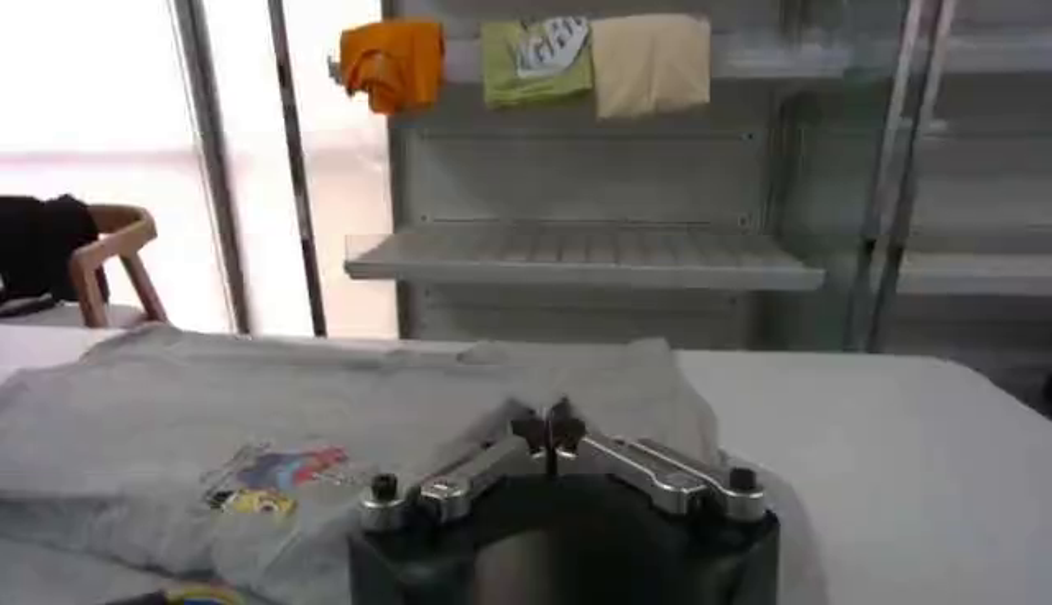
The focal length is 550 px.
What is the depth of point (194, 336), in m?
0.545
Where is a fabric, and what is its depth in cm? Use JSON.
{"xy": [648, 46], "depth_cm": 90.0}
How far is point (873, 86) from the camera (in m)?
0.842
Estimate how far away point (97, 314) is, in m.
1.311
